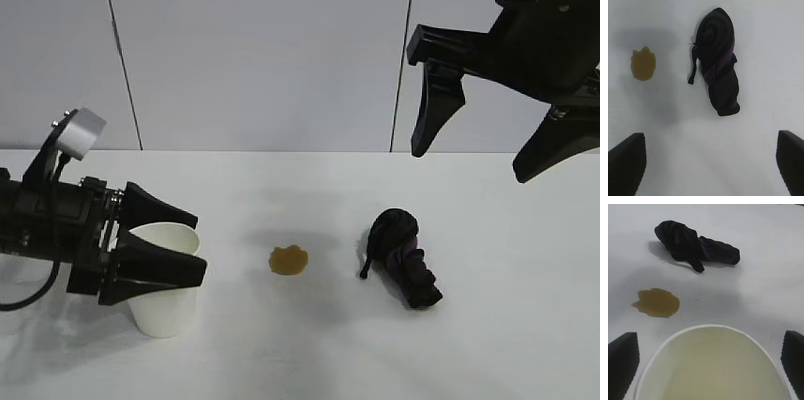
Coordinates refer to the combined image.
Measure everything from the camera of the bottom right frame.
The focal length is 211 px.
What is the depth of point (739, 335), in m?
0.123
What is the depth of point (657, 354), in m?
0.095
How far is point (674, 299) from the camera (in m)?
0.225
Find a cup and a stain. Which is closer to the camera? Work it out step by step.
Cup: pixel (714, 375), depth ≈ 14.5 cm
Stain: pixel (657, 302), depth ≈ 21.8 cm
Depths: 14.5 < 21.8
Answer: cup
